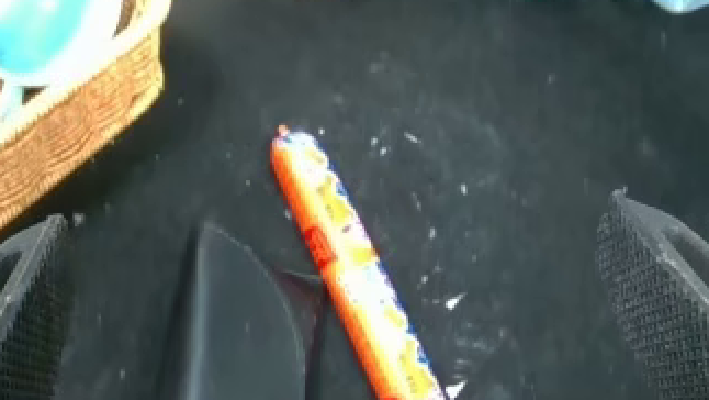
Prompt: Is the spot at pixel [508, 381] less than 680 mm out from the lens? True or false?
Response: true

Prompt: Please report the distance between the lens and the spot at pixel [418, 297]. Use a full sentence.
Response: Measured from the camera, the spot at pixel [418, 297] is 362 mm away.

Prompt: distance camera the spot at pixel [47, 203]
Use a full sentence.
Response: The spot at pixel [47, 203] has a depth from the camera of 335 mm.

Prompt: distance from the sausage near [358, 291] to the spot at pixel [369, 218]? Use a full sentence.
Response: The actual distance between the sausage near [358, 291] and the spot at pixel [369, 218] is close to 55 mm.

Prompt: Range to the sausage near [358, 291]? Use a full sentence.
Response: The sausage near [358, 291] sits 331 mm from the camera.

Prompt: At what distance from the camera does the spot at pixel [161, 324] appear? Use a full sentence.
Response: The spot at pixel [161, 324] appears at a camera distance of 322 mm.

Prompt: depth from camera for the spot at pixel [501, 343]
Use a full sentence.
Response: The camera depth at the spot at pixel [501, 343] is 363 mm.

Prompt: What is the depth value of the spot at pixel [185, 137]? Use a full sentence.
Response: The spot at pixel [185, 137] has a depth from the camera of 371 mm.

